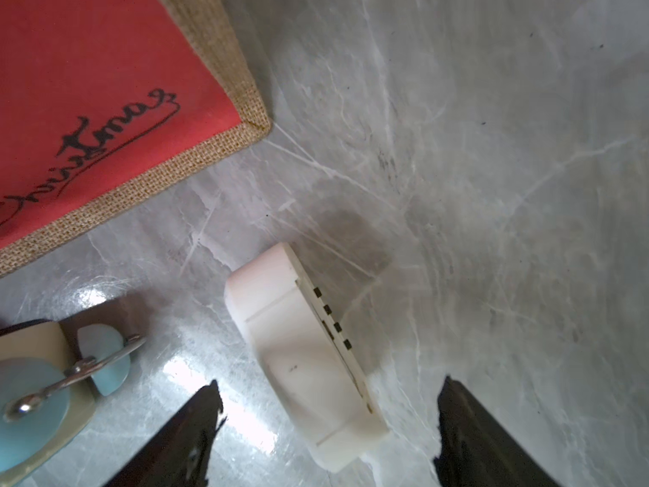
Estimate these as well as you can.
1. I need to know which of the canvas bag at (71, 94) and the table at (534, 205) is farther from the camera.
The table.
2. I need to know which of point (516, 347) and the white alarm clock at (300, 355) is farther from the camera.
Point (516, 347).
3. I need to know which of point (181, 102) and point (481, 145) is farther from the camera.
Point (481, 145).
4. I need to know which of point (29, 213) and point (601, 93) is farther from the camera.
Point (601, 93).
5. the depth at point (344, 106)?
17cm.
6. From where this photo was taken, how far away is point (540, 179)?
17cm.
